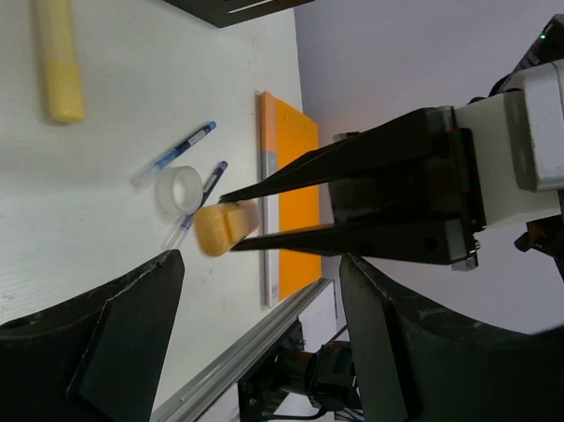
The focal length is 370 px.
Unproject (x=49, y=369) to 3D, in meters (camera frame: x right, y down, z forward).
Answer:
(-0.041, 0.028, 0.063)

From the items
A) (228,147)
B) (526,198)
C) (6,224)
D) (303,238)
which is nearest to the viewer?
(526,198)

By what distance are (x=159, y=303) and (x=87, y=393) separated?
0.156ft

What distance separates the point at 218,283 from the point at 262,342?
147 millimetres

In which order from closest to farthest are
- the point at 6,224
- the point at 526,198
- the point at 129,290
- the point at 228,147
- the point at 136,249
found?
the point at 129,290 < the point at 526,198 < the point at 6,224 < the point at 136,249 < the point at 228,147

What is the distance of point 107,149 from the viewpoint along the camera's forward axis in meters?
0.308

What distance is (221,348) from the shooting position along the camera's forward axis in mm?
447

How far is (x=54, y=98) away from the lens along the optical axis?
25.4 centimetres

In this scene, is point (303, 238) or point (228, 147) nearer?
point (303, 238)

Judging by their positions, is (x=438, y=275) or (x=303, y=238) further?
(x=438, y=275)

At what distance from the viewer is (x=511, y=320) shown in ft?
2.218

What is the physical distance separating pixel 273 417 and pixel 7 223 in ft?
1.564

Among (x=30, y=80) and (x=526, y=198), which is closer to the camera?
(x=526, y=198)

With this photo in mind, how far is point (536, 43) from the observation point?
0.659ft

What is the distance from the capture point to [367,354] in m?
0.104

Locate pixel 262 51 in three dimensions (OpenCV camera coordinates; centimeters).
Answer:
(-3.0, -24.2, 55.9)

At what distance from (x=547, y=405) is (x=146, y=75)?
38.0cm

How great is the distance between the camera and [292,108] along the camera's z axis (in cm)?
62.5

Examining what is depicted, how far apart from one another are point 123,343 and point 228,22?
0.436m

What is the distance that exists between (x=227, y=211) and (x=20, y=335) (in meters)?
0.109

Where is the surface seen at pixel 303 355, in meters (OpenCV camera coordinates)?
(0.032, 0.218, 0.547)

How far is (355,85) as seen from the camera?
2.354ft

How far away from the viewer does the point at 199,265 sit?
41.5 centimetres
